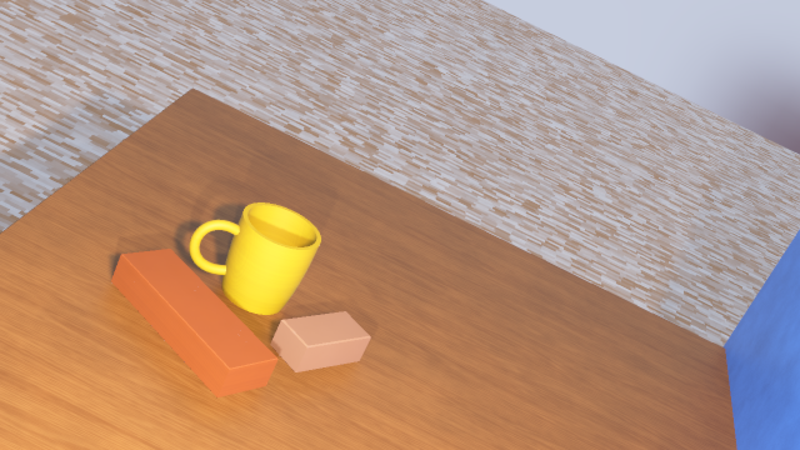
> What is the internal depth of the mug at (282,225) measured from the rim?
Around 80 mm.
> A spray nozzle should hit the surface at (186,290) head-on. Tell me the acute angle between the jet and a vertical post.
Around 0 degrees.
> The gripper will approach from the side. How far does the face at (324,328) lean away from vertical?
Around 90 degrees.
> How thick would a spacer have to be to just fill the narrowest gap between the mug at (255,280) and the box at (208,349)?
Around 15 mm.
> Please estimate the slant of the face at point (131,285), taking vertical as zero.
Around 0 degrees.
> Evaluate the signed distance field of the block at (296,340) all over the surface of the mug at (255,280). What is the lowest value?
Around 37 mm.
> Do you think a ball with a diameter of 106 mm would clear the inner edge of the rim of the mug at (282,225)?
No.
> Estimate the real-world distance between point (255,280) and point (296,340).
Around 79 mm.
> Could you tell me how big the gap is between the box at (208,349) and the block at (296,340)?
Around 43 mm.
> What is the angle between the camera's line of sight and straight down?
Around 66 degrees.
